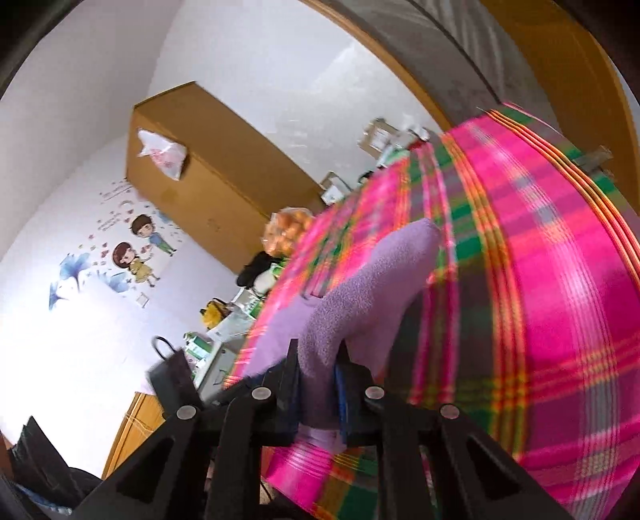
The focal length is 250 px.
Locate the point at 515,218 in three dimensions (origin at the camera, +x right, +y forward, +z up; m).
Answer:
(0.221, 0.200, 0.069)

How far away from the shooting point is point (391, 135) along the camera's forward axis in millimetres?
1101

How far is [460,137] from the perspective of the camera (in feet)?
1.355

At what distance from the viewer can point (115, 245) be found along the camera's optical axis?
139.6 centimetres

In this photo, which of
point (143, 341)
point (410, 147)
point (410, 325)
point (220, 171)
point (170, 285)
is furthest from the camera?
point (170, 285)

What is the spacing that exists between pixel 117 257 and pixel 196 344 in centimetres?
98.1

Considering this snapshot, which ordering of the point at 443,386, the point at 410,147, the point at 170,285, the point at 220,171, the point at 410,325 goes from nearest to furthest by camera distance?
the point at 443,386
the point at 410,325
the point at 410,147
the point at 220,171
the point at 170,285

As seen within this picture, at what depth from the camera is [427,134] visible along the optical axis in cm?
102.2

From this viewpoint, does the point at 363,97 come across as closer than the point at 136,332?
Yes

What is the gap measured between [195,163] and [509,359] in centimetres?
152.5

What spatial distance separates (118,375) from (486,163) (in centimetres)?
204.7

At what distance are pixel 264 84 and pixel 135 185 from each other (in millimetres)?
1322

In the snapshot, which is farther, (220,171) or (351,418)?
(220,171)

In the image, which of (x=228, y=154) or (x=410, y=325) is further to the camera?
(x=228, y=154)

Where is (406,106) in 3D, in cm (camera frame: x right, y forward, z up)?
(49.6, 104.9, 97.4)

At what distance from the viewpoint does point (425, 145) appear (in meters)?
0.539

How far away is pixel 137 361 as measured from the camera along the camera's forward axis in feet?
4.287

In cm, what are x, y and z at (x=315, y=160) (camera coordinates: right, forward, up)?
(-1.1, 157.0, 84.0)

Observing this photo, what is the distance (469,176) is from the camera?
1.028 ft

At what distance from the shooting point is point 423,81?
1.038 metres

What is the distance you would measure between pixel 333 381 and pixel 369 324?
0.127 feet

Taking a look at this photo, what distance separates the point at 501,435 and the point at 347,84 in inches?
61.42

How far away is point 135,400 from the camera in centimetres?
112.0
